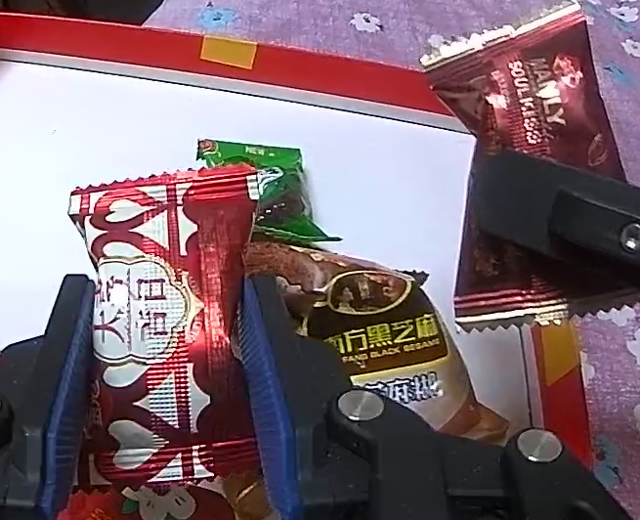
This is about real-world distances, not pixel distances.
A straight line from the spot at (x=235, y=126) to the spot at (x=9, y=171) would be 4 inches long.
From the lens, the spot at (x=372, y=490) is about 3 inches away.
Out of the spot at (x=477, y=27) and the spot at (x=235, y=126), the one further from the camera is the spot at (x=477, y=27).
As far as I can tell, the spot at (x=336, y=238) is 9 inches from the camera.
